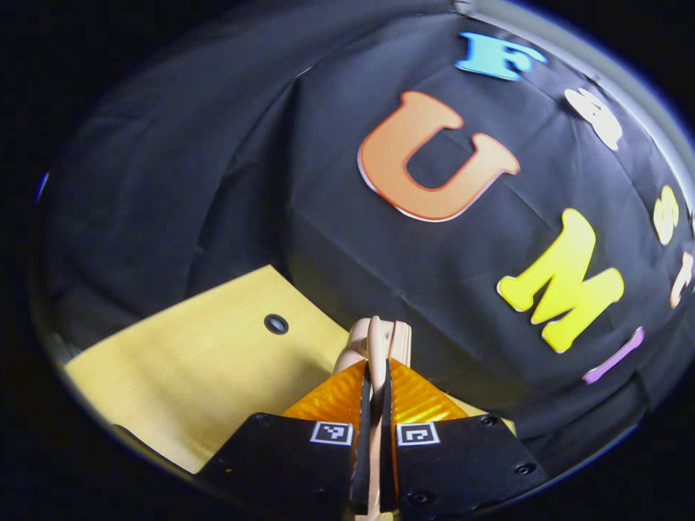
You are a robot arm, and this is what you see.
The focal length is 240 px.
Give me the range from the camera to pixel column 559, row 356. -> about 368 mm
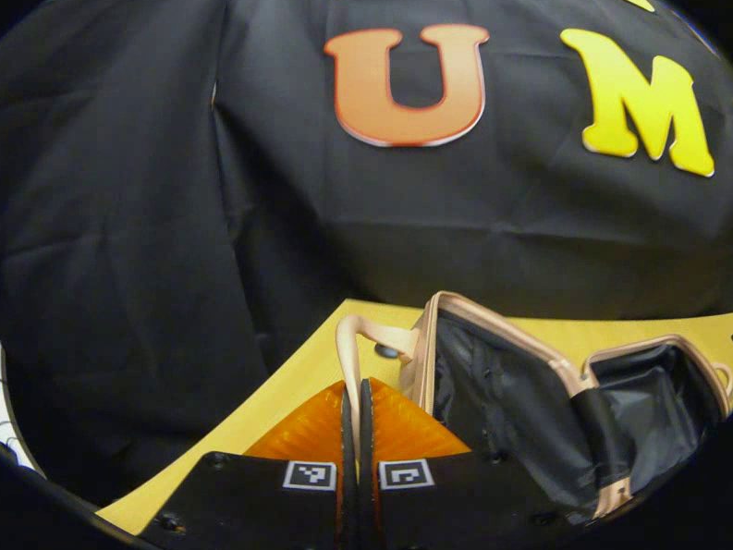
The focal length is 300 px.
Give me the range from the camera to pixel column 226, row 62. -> about 403 mm
